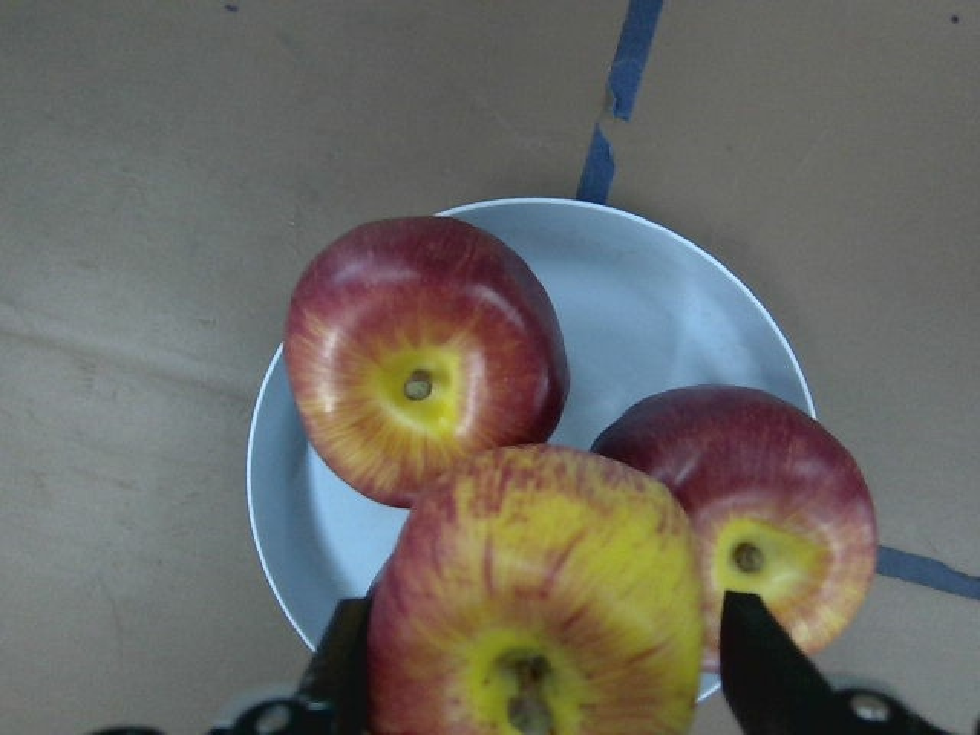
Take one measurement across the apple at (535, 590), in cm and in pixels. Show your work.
Physical span ≈ 6.1 cm
Edges: (375, 590), (702, 590)
Apparent span = 702 − 375 = 327 px
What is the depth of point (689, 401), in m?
0.20
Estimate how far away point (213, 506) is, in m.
0.25
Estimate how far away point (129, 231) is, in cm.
23.7
